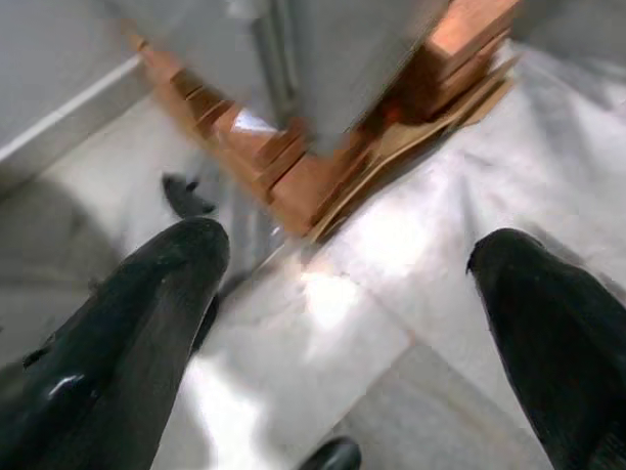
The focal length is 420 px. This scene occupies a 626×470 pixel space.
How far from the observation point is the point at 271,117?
2.028 feet

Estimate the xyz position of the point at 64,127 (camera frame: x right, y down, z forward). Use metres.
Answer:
(-0.528, -0.229, 0.883)

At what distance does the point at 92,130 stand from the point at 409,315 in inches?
31.02

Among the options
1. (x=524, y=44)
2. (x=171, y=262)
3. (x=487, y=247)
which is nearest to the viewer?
(x=171, y=262)

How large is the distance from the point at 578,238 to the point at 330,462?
0.61 meters

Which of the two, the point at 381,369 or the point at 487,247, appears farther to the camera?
the point at 381,369

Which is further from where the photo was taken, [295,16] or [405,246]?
[405,246]

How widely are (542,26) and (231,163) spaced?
79.8 cm

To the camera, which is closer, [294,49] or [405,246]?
[294,49]

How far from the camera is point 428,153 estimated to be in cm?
86.9

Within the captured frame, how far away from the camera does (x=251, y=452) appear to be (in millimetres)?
689

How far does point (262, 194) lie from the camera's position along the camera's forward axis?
2.634 feet

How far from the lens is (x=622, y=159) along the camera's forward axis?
0.85 m

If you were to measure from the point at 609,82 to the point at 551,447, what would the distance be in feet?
3.60

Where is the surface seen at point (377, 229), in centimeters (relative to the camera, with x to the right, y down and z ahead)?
(12.7, -1.1, 81.5)

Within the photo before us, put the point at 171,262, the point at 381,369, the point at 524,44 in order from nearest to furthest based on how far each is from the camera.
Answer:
the point at 171,262, the point at 381,369, the point at 524,44

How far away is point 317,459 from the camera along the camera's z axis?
2.201 ft

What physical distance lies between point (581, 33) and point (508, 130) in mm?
329

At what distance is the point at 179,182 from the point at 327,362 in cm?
47.5

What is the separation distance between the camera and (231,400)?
71.9 cm

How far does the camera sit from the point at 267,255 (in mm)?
811

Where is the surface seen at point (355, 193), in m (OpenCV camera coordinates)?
(0.083, -0.083, 0.818)

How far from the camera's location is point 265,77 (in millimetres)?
521
